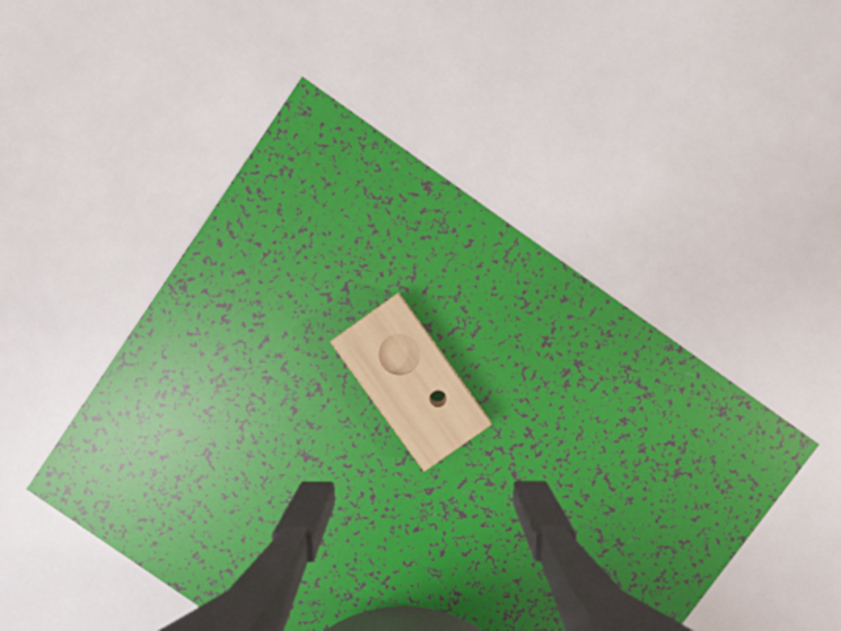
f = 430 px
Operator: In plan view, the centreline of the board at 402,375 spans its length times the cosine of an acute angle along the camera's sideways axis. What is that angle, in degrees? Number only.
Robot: 54
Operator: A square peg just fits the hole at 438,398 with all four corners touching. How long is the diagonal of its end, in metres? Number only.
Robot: 0.010
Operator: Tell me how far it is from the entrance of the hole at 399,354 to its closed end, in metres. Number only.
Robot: 0.004
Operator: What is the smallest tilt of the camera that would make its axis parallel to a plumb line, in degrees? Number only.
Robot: 3
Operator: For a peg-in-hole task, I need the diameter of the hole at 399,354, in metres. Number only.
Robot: 0.022
